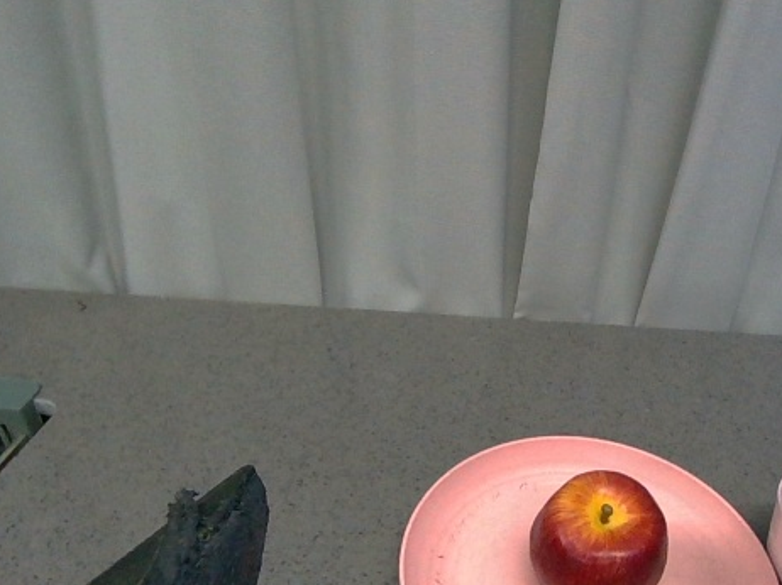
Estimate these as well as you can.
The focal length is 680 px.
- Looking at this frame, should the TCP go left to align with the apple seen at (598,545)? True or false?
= False
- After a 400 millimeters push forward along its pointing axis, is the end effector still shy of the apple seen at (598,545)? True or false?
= False
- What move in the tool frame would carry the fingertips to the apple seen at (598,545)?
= 55 millimeters to the right, 200 millimeters down and 189 millimeters forward
